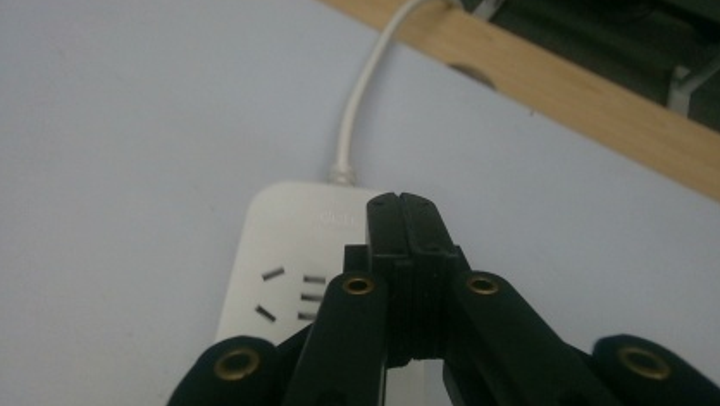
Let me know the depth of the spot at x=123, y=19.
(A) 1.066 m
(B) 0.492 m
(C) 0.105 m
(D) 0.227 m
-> D
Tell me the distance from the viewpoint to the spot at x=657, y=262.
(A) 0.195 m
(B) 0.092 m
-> A
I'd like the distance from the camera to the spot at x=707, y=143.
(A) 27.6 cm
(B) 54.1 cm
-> A
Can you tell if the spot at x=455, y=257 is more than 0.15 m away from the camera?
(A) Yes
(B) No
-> B
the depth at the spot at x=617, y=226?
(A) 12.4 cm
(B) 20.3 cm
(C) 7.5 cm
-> B
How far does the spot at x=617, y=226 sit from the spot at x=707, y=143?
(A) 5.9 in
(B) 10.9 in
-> A
